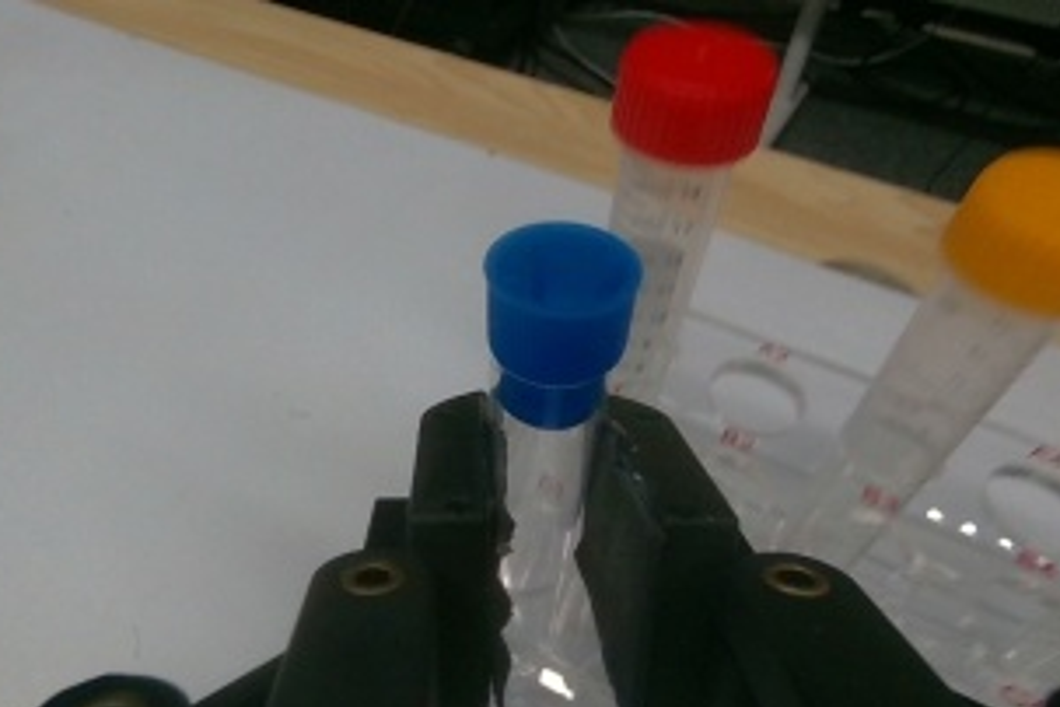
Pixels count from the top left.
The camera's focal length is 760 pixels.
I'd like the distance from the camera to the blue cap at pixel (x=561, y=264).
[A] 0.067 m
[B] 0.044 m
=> [A] 0.067 m
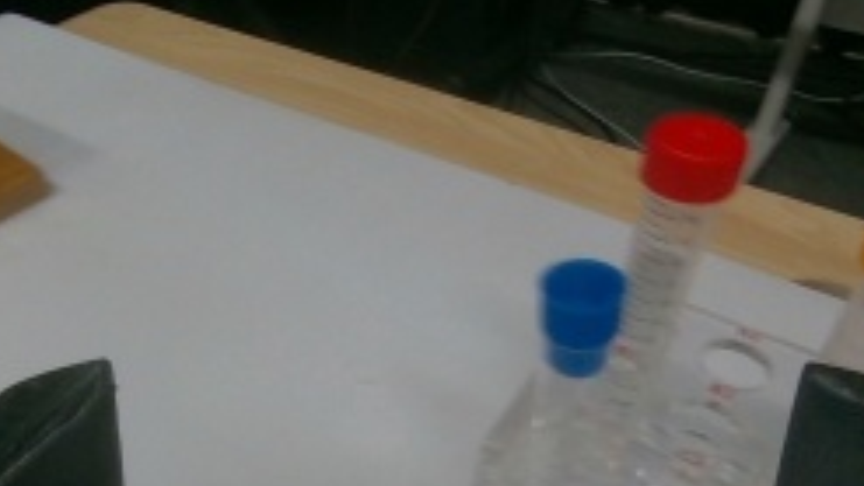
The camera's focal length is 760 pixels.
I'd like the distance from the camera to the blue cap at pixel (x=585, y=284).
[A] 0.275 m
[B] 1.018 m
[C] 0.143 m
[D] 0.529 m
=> [C] 0.143 m
